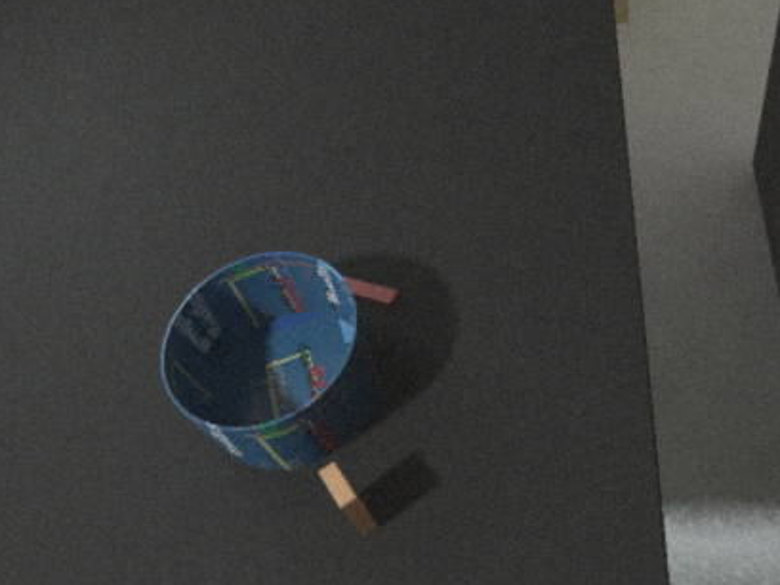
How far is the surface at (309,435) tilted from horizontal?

87 deg

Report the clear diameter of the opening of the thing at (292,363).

143 mm

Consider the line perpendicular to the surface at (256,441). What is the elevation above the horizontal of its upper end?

2 deg

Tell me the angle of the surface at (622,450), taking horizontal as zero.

0 deg

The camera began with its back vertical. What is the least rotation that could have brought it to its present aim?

53 deg

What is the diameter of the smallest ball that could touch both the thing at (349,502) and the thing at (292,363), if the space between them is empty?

34 mm

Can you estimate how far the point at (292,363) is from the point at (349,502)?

165 mm

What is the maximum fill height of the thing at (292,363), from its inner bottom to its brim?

74 mm

